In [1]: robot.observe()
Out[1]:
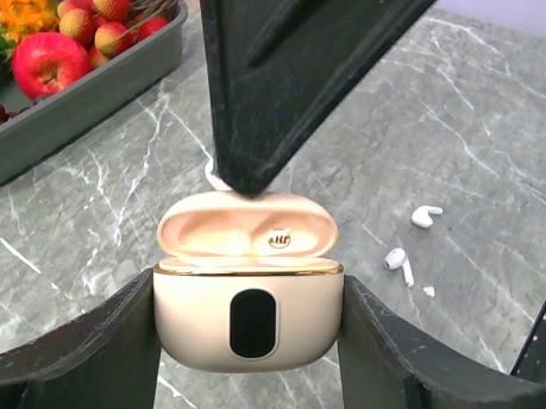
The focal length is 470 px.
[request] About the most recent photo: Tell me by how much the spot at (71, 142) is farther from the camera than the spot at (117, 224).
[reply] Estimated 8.0 centimeters.
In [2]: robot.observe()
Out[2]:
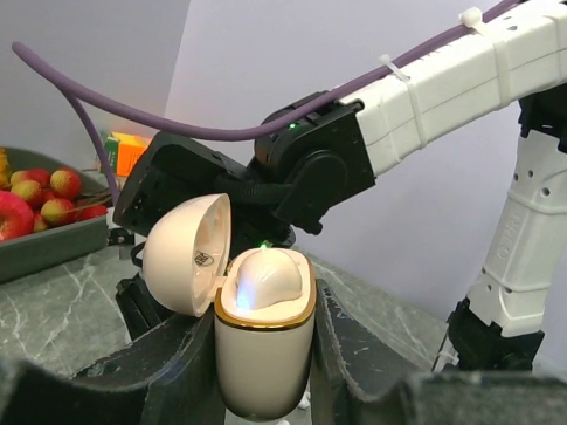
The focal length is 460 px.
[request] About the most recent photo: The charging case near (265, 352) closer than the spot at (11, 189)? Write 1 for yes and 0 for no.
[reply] 1
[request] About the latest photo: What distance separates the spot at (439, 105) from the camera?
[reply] Estimated at 31.4 centimeters.
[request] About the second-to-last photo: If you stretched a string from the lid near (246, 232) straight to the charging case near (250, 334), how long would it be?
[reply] The distance is about 2.9 centimeters.
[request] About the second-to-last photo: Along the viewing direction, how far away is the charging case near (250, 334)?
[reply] The charging case near (250, 334) sits about 12.0 centimeters away.
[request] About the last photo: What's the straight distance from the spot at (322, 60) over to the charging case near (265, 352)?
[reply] They're about 79.6 centimeters apart.
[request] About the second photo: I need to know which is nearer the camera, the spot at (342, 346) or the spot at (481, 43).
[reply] That would be the spot at (342, 346).
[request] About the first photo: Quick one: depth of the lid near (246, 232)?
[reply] That's 13.2 centimeters.
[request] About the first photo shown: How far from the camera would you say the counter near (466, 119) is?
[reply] The depth is 48.5 centimeters.
